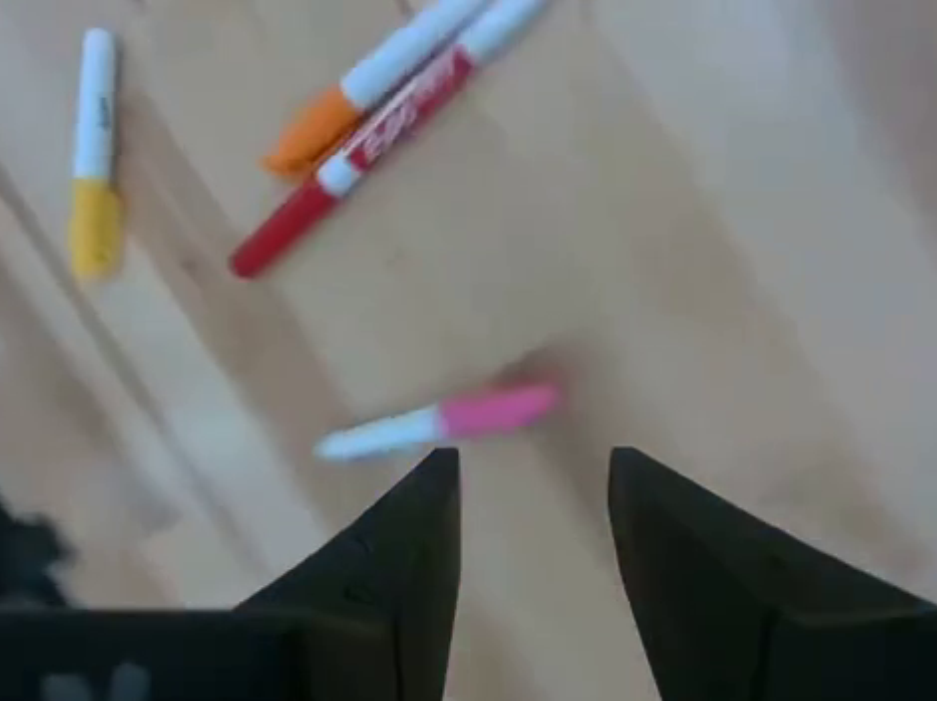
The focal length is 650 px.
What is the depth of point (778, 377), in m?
0.19
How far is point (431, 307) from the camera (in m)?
0.22
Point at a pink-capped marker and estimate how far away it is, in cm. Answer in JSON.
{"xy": [495, 413], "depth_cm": 20.6}
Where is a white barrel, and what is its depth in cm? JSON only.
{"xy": [96, 96], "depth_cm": 22.2}
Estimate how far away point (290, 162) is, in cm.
20.7
